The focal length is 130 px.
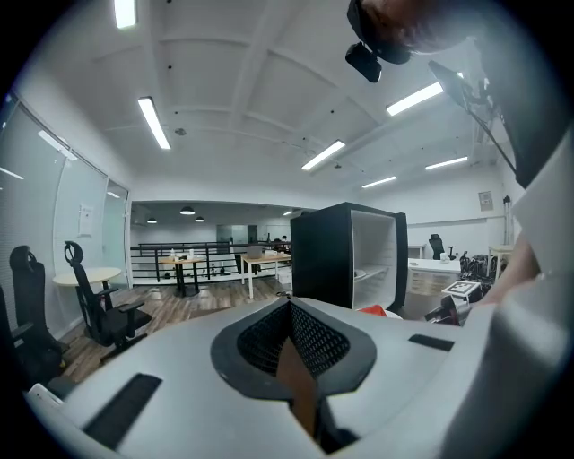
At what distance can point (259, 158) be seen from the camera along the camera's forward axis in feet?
11.826

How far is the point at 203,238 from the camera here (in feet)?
13.136

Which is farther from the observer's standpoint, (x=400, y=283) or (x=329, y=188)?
(x=329, y=188)

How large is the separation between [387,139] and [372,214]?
3754 mm

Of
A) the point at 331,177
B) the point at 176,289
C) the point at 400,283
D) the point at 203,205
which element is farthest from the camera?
the point at 331,177

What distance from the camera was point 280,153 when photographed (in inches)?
141.45

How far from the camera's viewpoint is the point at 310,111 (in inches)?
87.34

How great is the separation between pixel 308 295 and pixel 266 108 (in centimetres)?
321.2

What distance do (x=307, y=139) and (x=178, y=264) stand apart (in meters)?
4.164

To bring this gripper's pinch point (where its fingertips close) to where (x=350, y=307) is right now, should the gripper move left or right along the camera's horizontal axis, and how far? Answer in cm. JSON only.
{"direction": "right", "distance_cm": 19.1}

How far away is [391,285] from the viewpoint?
560 millimetres

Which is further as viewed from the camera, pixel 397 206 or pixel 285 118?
pixel 397 206

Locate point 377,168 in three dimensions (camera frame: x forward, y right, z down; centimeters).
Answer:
(385.9, 306.7, -210.6)

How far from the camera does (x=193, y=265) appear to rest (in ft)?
8.292

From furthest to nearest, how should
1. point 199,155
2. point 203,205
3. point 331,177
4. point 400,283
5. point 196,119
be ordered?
point 331,177 → point 203,205 → point 199,155 → point 196,119 → point 400,283

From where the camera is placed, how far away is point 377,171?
13.134 ft

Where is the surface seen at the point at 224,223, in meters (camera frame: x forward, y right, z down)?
(4.316, -2.078, -0.246)

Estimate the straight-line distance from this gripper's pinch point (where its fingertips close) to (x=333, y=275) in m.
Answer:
0.371

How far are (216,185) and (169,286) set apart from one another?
9.187 ft

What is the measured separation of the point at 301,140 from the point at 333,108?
1.143 meters

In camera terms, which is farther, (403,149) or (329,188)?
(329,188)

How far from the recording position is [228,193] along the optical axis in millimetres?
3319

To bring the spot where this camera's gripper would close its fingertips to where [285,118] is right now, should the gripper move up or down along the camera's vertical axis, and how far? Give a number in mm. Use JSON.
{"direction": "up", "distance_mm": 2481}

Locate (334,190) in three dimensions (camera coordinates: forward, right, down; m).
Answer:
(4.857, 1.798, -1.536)

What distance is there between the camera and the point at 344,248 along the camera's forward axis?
1.295ft

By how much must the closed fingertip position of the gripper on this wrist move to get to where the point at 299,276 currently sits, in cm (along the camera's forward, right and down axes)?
(51.4, 5.2, 16.4)

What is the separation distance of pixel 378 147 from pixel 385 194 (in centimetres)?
217.1
